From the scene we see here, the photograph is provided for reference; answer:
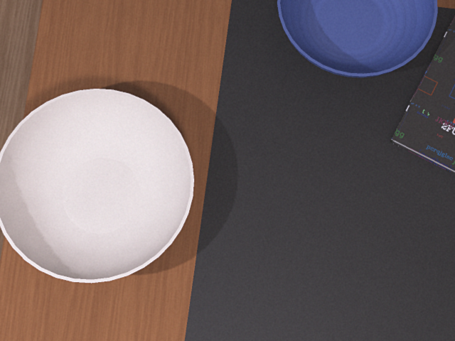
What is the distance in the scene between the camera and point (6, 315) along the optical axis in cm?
75.1

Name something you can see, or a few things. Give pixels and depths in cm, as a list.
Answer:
- bowl [94,185]: 78.4 cm

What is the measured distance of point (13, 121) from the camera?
5.381ft

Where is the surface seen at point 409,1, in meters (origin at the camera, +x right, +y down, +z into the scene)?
(0.197, -0.183, 0.828)

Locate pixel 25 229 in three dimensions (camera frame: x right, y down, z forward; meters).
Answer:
(-0.197, 0.058, 0.746)

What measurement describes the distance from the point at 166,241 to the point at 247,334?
0.12m

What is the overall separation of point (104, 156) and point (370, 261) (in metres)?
0.29

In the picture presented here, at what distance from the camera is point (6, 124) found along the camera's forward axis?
163.8cm

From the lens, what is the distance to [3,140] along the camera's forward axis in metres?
1.63

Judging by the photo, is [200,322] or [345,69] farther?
[345,69]

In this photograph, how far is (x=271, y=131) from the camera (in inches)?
31.67

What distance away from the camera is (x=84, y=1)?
845 millimetres

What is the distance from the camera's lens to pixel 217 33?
836 millimetres

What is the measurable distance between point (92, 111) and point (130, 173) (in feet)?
0.24

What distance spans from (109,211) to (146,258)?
7.8 cm

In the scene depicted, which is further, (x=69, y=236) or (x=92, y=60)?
(x=92, y=60)

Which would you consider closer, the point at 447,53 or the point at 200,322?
the point at 200,322

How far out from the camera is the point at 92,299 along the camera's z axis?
75.6 cm
